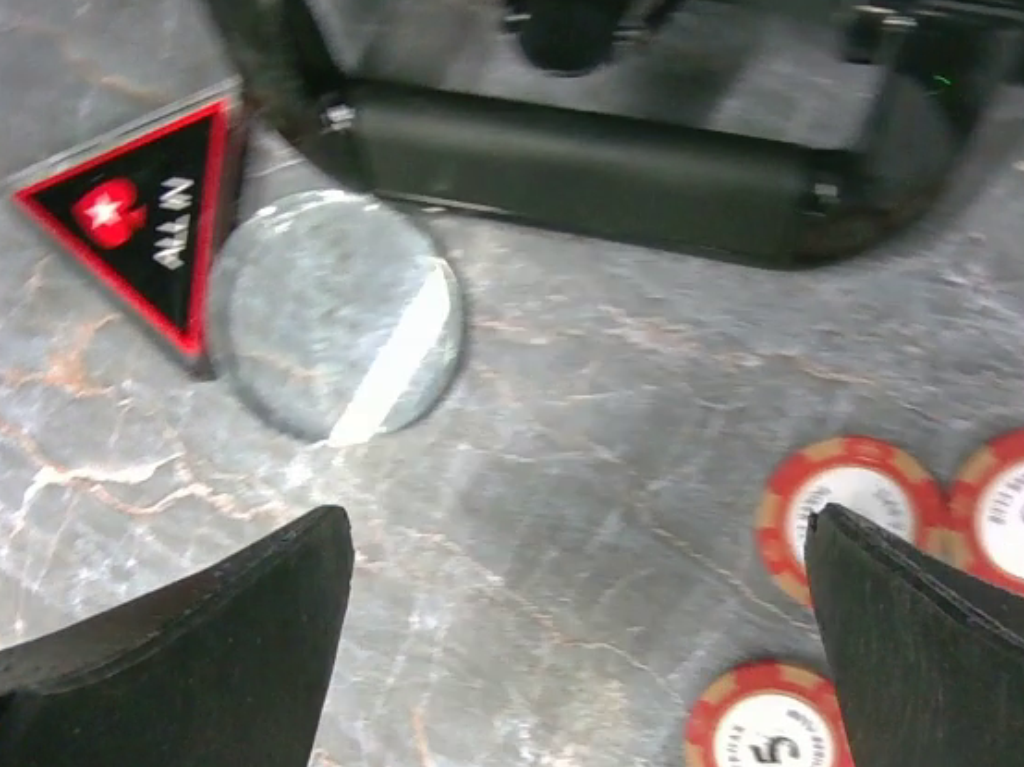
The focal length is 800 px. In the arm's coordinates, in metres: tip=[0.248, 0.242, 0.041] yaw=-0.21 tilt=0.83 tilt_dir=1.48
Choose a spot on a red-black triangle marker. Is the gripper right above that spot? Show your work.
Red-black triangle marker: at (130, 196)
Going straight down, the gripper lands at: (598, 492)
Gap right in the picture ≈ -0.110 m
Gap up in the picture ≈ 0.069 m
Picture right, in the arm's axes = (cos(yaw), sin(yaw)) = (cos(-0.21), sin(-0.21)) = (0.978, -0.208)
Picture up, in the arm's axes = (-sin(yaw), cos(yaw)) = (0.208, 0.978)
Move = gap right × picture right + gap up × picture up = -0.110 × (0.978, -0.208) + 0.069 × (0.208, 0.978) = (-0.093, 0.090) m
New position = tip + move = (0.248, 0.242) + (-0.093, 0.090) = (0.155, 0.332) m
Distance to move = √((-0.093)² + 0.090²) = 0.129 m
Lined up (within 0.02 m)? 0.129 ≥ 0.02, so no
